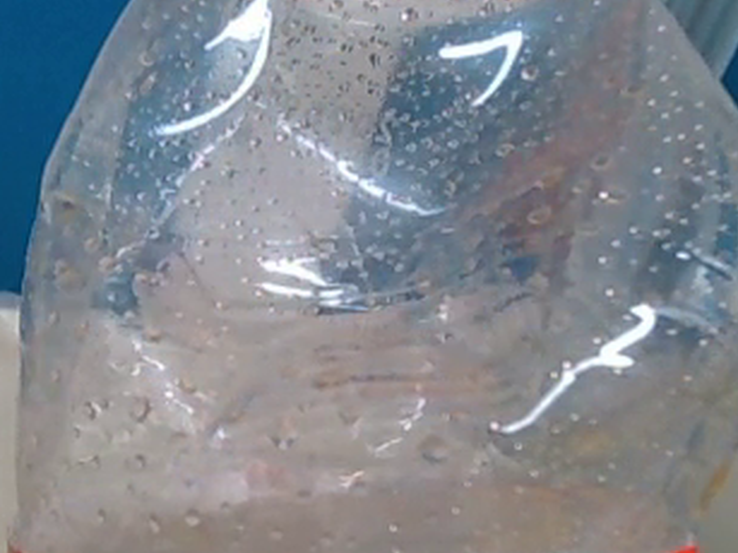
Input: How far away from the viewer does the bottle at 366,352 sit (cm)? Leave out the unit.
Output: 6.6
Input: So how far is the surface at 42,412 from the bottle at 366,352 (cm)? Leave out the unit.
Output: 2.4
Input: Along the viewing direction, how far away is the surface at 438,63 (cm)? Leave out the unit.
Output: 8.0
